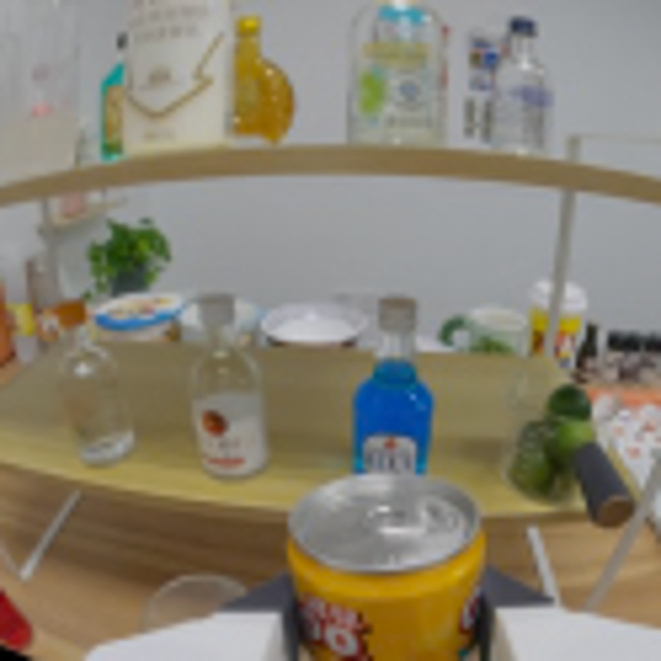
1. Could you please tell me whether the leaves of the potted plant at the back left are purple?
No, the leaves of that plant are green.
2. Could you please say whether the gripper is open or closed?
Closed around a can
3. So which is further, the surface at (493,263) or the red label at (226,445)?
surface at (493,263)
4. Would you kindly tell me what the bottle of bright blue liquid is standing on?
It is standing on the lower wooden shelf.
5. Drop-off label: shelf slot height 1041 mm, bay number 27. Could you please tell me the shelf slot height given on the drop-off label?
The shelf slot height on the label is 1041 mm.
